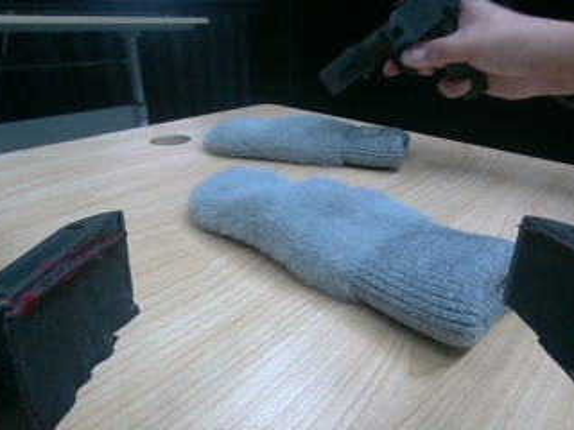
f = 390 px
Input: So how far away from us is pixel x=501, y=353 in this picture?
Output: 176 millimeters
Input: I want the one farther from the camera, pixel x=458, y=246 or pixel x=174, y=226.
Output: pixel x=174, y=226
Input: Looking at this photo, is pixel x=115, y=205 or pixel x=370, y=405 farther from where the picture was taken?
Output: pixel x=115, y=205
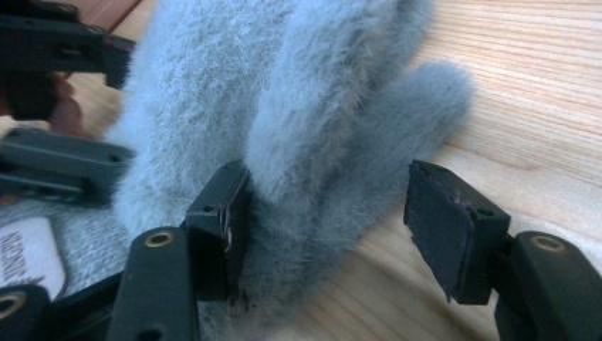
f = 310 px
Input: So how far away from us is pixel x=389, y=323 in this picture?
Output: 96 millimeters
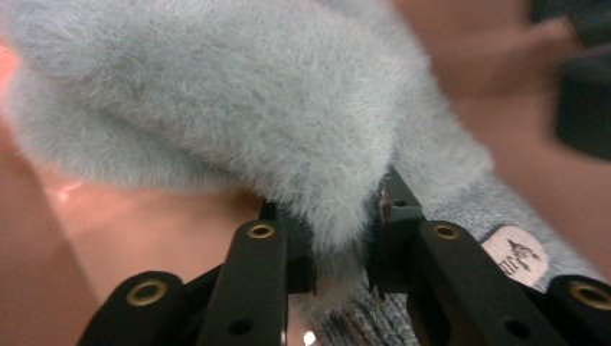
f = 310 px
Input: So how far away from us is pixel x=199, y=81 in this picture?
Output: 76 millimeters
